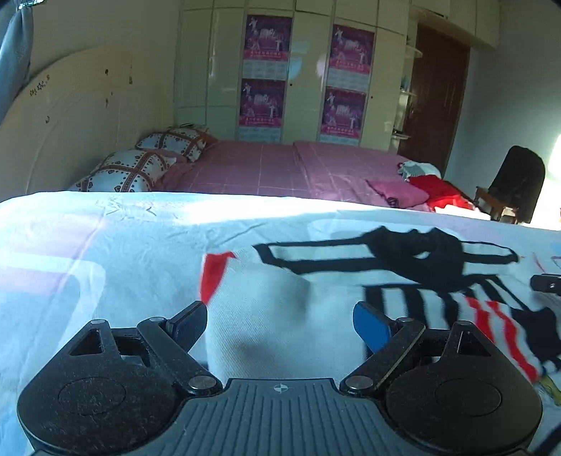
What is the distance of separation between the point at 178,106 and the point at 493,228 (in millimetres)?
2445

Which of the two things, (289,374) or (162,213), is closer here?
(289,374)

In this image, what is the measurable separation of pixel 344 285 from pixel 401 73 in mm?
2664

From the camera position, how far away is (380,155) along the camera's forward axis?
1.776 metres

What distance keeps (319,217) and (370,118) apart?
2.382 metres

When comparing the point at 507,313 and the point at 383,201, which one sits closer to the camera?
the point at 507,313

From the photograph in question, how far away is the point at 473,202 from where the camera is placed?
2298 millimetres

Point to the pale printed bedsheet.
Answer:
(102, 262)

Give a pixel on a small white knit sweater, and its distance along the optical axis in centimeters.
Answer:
(281,316), 18.4 centimeters

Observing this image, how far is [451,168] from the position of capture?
305.0 cm

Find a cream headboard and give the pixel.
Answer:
(67,119)

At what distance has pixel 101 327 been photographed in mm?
76

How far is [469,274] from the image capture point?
0.261 meters

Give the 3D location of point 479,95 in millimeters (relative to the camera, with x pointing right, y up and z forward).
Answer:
(2418, 1674, 2327)

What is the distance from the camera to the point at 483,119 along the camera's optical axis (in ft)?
7.709

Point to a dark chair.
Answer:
[517,187]

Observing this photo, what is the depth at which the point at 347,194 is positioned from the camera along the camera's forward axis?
1.060 meters

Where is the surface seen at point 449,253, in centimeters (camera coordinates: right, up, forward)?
(21.4, -2.9, 29.0)

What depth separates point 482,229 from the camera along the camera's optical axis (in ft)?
1.252

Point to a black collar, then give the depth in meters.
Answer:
(417, 251), 0.283 meters

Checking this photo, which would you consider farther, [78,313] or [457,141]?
[457,141]

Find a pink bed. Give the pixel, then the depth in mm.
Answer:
(281, 166), 1456 mm

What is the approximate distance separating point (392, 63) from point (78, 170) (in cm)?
258.3
